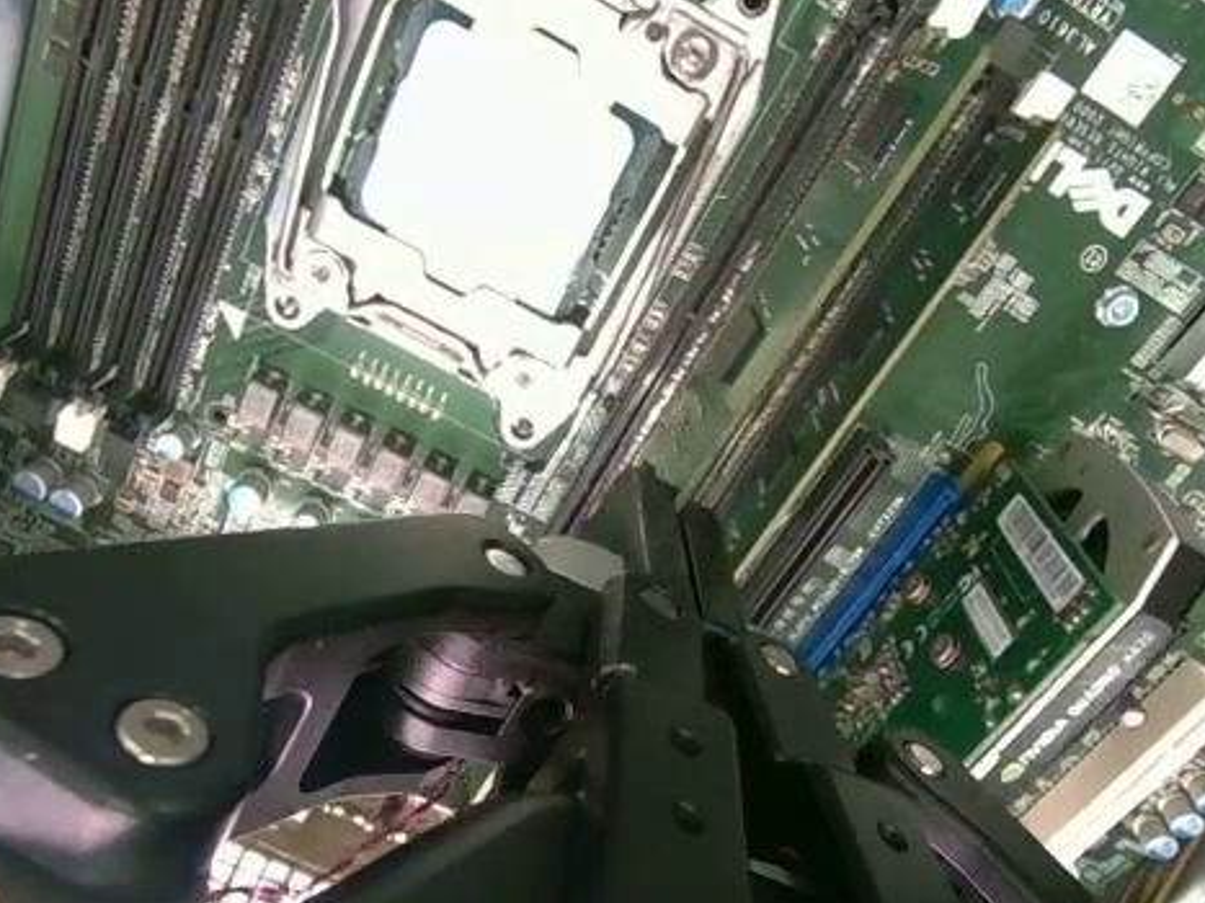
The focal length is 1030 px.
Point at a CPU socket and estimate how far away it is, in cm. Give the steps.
Location: (512, 150)
Edges: (300, 111), (693, 229)
Span in pixels = sqrt((693 - 300)**2 + (229 - 111)**2) = 410 px
Real span ~ 7.9 cm
Depth = focal length * real span / span in pixels = 1030 * 7.9 / 410 = 19.8 cm
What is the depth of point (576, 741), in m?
0.102
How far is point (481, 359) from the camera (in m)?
0.216
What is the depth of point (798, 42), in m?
0.184
